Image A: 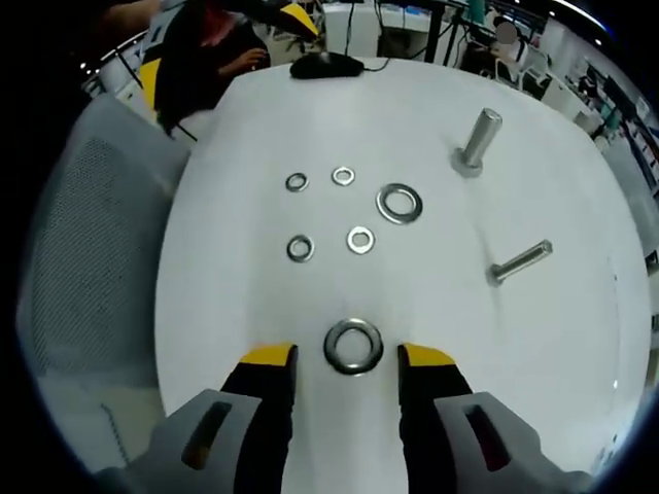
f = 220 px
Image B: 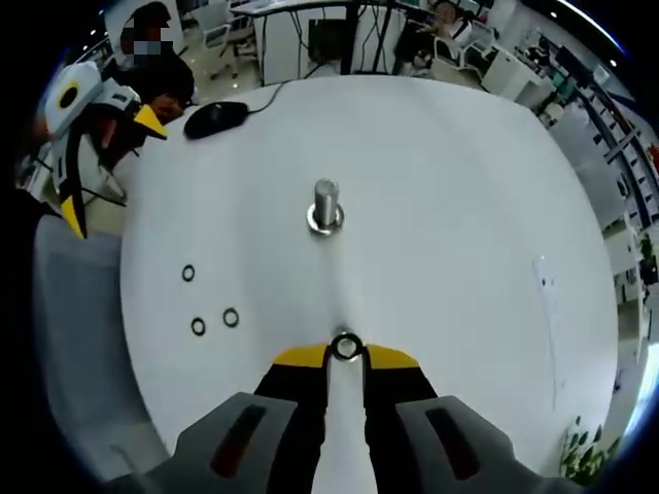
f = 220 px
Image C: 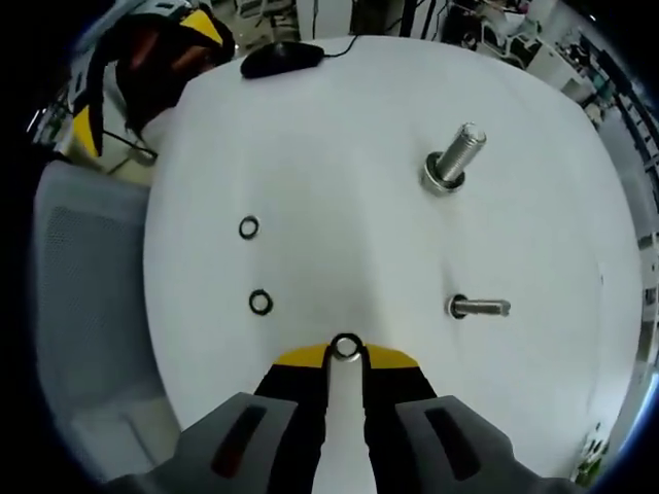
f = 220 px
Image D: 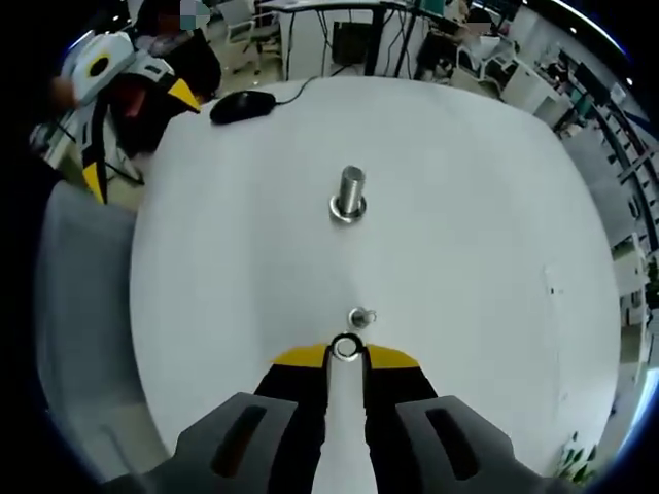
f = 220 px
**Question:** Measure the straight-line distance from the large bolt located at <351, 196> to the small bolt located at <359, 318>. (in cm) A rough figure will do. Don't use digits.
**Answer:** Ten centimetres

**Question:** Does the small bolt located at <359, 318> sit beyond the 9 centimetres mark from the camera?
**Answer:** Yes

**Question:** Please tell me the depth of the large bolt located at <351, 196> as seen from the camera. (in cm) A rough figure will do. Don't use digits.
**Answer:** Eighteen centimetres

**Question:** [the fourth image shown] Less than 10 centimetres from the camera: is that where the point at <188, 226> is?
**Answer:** No

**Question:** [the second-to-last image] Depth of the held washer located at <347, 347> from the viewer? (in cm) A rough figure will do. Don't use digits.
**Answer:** Twelve centimetres

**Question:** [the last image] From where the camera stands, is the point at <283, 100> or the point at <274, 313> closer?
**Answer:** The point at <274, 313>

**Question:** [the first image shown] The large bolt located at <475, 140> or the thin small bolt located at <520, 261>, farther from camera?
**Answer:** The large bolt

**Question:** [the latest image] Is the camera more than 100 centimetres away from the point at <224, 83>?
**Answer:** Yes

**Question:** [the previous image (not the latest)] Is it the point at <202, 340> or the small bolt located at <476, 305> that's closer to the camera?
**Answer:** The small bolt located at <476, 305>

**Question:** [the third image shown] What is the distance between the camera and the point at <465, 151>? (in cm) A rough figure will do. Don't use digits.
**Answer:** Eleven centimetres

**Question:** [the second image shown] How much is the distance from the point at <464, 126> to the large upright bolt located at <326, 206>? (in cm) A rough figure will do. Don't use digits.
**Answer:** Thirty-four centimetres

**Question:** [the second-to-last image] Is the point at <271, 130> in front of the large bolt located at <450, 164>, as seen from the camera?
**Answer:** No

